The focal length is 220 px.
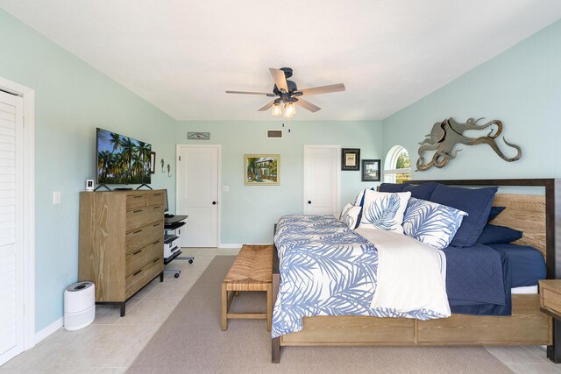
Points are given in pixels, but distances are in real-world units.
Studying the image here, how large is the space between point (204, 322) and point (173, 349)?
35cm

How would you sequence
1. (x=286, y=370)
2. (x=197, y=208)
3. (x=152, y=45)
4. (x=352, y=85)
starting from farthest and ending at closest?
1. (x=197, y=208)
2. (x=352, y=85)
3. (x=152, y=45)
4. (x=286, y=370)

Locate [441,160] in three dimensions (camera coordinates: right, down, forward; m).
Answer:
(2.05, -0.34, 2.76)

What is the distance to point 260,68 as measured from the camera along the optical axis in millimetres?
2271

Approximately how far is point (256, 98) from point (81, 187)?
2295 mm

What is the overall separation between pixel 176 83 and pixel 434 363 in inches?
144

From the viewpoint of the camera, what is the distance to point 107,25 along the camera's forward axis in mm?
1675

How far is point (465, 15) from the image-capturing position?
1564mm

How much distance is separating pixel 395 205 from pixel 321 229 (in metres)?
0.83

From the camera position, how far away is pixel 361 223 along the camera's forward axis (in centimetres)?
242

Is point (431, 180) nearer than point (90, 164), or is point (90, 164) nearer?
point (90, 164)

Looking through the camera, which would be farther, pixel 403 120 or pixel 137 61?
pixel 403 120

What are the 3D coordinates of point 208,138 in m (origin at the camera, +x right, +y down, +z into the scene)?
(-1.42, -0.95, 4.25)

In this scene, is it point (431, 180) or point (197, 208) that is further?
point (197, 208)

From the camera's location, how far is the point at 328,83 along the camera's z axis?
8.59ft

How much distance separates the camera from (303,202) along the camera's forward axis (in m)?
4.27

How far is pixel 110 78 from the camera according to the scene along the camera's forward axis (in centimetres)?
254

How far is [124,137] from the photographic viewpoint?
2.58 meters

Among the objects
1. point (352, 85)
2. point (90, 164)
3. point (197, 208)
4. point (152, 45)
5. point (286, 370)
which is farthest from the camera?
point (197, 208)

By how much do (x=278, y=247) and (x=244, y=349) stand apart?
2.74 feet

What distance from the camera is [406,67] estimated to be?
227cm

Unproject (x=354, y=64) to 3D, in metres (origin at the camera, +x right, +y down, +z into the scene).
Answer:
(0.76, -1.25, 2.21)

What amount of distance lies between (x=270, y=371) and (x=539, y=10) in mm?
3162
